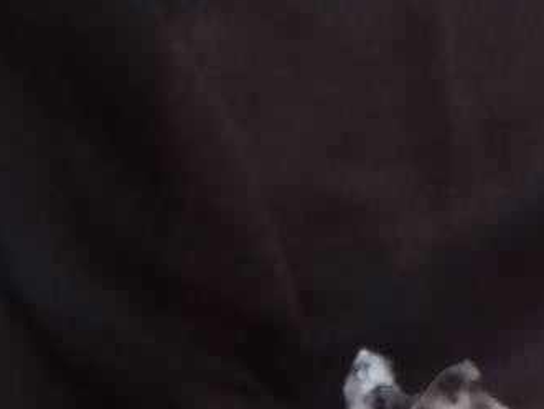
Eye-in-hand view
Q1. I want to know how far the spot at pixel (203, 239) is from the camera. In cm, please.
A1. 10.8 cm

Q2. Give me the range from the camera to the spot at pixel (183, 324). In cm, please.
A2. 11.2 cm

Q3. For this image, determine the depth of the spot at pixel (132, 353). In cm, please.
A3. 10.7 cm

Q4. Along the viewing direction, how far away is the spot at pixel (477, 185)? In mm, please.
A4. 134 mm

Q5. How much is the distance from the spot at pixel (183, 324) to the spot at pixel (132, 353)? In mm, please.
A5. 9 mm

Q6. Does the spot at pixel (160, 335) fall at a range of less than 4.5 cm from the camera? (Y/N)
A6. N

